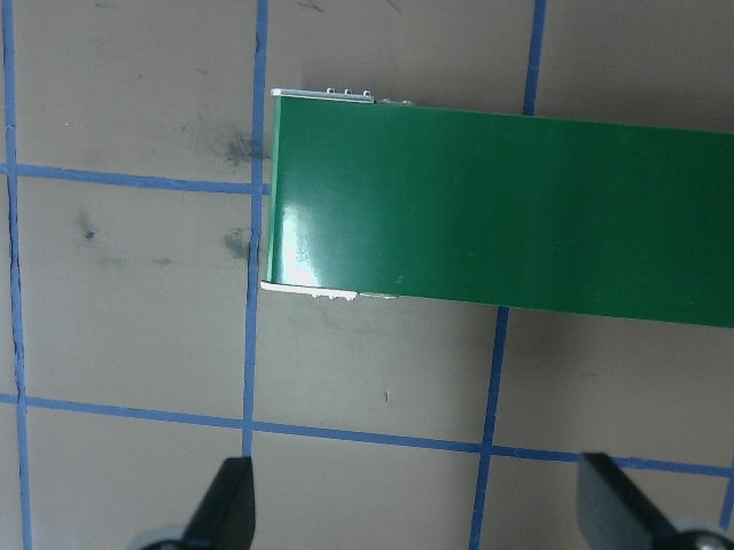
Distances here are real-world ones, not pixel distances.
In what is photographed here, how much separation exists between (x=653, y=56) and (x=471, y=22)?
0.524 feet

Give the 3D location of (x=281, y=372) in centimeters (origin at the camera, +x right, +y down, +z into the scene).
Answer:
(-9.1, 10.1, 52.7)

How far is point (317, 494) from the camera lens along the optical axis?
54.6cm

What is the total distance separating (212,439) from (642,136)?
482 mm

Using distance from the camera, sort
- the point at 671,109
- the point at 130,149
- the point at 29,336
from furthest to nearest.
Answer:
the point at 29,336
the point at 130,149
the point at 671,109

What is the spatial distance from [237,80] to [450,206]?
9.11 inches

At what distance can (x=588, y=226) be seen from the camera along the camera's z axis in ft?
1.36

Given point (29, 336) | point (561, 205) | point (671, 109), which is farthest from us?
point (29, 336)

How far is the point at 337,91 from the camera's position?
1.576 ft

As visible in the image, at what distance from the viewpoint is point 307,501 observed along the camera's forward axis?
21.58 inches

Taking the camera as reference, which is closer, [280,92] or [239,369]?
[280,92]

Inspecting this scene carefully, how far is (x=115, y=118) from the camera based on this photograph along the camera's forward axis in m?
0.50

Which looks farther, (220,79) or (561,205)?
(220,79)

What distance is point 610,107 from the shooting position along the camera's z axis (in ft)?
1.53

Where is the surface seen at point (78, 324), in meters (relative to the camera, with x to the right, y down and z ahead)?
(-0.297, 0.054, 0.534)

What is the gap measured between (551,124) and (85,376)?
1.650ft

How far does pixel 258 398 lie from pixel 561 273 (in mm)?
314

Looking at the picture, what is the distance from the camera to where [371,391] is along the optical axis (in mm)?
524

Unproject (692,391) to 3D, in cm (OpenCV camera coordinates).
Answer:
(30.3, 11.4, 50.2)

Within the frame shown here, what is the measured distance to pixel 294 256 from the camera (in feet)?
1.43

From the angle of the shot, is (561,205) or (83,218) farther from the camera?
(83,218)

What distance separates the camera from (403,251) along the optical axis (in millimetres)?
427

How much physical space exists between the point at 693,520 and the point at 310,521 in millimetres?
385
